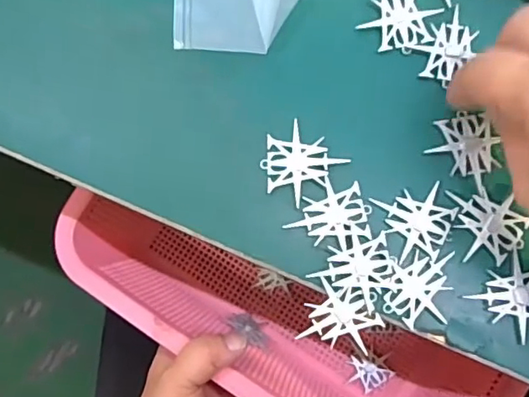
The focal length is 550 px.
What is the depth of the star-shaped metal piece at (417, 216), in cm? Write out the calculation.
Edges: (387, 231), (455, 213)
Physical size: about 3.3 cm
Apparent size = sqrt((455 - 387)^2 + (231 - 213)^2) = 70 px
Depth = focal length * physical size / apparent size = 550 * 3.3 / 70 = 25.9 cm
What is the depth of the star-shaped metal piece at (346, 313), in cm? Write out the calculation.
Edges: (322, 279), (368, 357)
Physical size: about 4.2 cm
Apparent size = sqrt((368 - 322)^2 + (357 - 279)^2) = 91 px
Depth = focal length * physical size / apparent size = 550 * 4.2 / 91 = 25.4 cm
